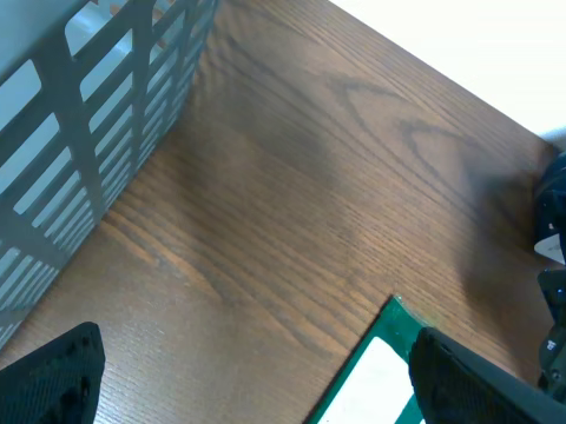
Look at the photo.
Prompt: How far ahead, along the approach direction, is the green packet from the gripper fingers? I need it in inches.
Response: 6 inches

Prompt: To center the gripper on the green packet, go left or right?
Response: Right

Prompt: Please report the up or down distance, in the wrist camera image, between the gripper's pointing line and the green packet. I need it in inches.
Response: 8 inches down

